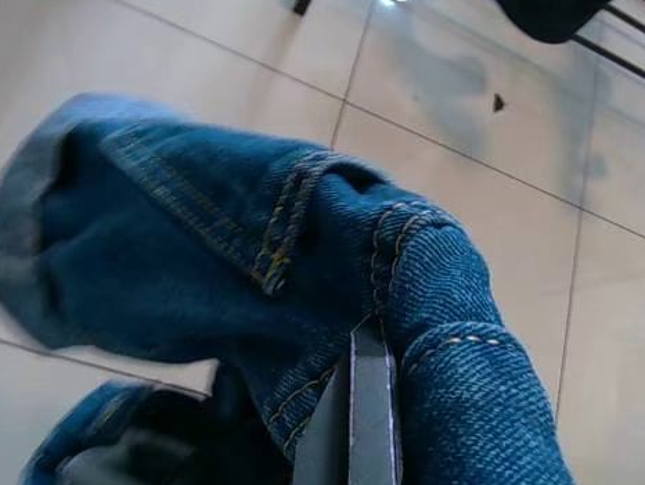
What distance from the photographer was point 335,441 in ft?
0.245

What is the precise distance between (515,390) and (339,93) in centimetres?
92.0

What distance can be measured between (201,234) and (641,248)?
1236mm

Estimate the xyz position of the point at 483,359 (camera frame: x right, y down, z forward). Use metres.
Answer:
(0.024, 0.017, 0.081)

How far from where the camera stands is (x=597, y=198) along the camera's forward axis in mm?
1139

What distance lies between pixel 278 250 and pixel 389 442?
0.233ft

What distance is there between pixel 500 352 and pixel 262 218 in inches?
2.96

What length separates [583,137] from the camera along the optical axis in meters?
1.159

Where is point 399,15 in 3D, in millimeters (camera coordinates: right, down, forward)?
(142, -417, 1039)

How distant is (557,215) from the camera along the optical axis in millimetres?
1088

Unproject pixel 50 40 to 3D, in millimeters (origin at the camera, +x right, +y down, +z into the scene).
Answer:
(-386, -287, 837)

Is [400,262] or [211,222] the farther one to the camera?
[211,222]

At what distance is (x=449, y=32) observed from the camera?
3.525ft

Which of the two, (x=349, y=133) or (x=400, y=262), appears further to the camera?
(x=349, y=133)

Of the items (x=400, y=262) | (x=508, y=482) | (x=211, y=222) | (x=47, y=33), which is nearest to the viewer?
(x=508, y=482)

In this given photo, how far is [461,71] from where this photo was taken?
1066 mm

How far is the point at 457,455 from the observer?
7.1 centimetres

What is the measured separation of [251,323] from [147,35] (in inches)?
33.05

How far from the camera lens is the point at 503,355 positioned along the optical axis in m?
0.082

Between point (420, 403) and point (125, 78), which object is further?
point (125, 78)

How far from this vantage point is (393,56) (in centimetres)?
101.5

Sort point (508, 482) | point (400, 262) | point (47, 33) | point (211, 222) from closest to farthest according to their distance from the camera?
point (508, 482) → point (400, 262) → point (211, 222) → point (47, 33)

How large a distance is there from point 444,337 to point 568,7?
914 millimetres
